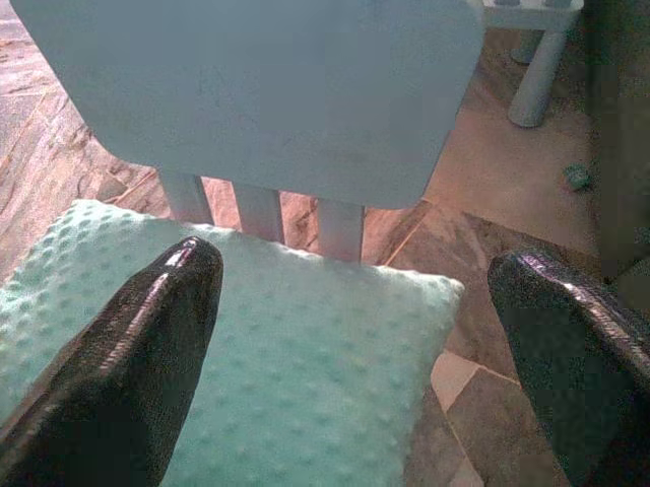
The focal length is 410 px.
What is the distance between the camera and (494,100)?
1.094 metres

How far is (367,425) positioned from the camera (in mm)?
296

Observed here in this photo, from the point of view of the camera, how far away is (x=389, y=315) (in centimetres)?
34.0

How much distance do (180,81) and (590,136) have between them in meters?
0.955

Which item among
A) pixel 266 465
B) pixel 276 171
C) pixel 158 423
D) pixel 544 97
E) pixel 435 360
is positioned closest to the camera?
pixel 158 423

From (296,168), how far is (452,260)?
1.934 feet

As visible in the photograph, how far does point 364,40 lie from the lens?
281 mm

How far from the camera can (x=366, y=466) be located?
28.6 cm

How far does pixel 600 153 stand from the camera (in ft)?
2.687

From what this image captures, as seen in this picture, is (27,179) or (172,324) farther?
(27,179)

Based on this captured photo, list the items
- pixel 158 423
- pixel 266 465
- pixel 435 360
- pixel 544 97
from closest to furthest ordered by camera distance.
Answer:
pixel 158 423 → pixel 266 465 → pixel 435 360 → pixel 544 97

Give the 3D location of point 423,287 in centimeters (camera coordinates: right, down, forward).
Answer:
(8.7, 4.6, 36.8)

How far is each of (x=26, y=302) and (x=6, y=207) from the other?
0.897 meters

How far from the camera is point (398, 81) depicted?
11.61 inches

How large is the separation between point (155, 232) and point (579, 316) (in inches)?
15.90

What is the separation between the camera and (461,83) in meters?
0.283

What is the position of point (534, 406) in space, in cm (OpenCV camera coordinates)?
(4.3, 3.6, 8.5)

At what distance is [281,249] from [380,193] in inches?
4.19

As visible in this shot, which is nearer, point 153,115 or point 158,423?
point 158,423

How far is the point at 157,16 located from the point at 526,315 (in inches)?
13.35

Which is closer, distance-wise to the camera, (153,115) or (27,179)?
(153,115)

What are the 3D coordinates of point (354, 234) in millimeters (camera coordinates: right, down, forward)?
(29, -1, 427)

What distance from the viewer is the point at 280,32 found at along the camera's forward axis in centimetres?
29.4
